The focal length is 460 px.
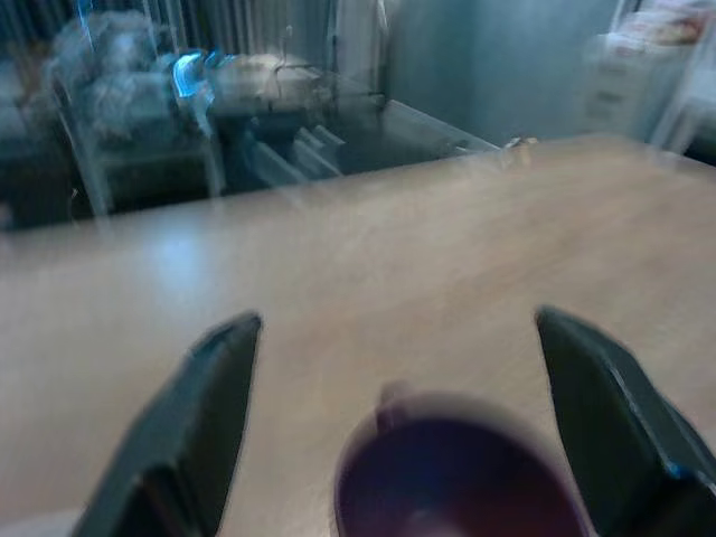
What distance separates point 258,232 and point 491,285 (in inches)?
8.68

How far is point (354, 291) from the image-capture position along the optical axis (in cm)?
37.2

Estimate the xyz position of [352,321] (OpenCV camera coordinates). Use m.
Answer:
(-0.007, 0.040, 0.342)

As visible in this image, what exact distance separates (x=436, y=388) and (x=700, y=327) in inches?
9.03

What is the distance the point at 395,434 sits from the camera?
200 millimetres

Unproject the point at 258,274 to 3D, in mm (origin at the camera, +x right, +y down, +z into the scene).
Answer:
(-86, 6, 382)

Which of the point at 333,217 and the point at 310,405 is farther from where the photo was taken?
the point at 333,217

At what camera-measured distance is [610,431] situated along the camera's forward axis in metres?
0.075

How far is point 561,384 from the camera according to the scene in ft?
0.307

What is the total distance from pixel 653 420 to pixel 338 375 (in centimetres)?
24.0

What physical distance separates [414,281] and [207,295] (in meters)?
0.169

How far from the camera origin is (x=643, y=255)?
44.5 cm

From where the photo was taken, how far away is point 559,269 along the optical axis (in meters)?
0.416

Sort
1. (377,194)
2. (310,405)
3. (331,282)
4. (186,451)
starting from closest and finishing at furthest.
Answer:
(186,451) < (310,405) < (331,282) < (377,194)

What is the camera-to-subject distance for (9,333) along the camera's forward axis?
12.28 inches

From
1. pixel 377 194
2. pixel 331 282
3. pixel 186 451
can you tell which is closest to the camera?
pixel 186 451

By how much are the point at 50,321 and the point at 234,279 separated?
131 millimetres

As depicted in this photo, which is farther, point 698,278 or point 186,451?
point 698,278

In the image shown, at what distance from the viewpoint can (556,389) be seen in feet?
0.313

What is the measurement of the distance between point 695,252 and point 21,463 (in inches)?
22.37

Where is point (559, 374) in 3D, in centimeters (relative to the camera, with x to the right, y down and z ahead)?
(4.1, 2.2, 9.4)

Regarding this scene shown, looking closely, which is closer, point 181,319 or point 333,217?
point 181,319

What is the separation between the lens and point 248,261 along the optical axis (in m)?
0.397
